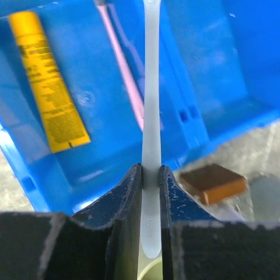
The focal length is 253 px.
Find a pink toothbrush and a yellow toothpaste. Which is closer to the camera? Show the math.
Pink toothbrush: pixel (125, 76), depth ~ 30.8 cm
Yellow toothpaste: pixel (49, 98), depth ~ 27.4 cm
Comparison: 27.4 < 30.8
Answer: yellow toothpaste
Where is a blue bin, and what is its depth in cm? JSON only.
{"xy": [232, 64], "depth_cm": 35.7}
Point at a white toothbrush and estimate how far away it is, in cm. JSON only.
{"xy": [151, 87], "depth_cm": 12.4}
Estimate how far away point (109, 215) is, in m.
0.08
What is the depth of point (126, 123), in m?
0.32
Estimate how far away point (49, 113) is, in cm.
27.9
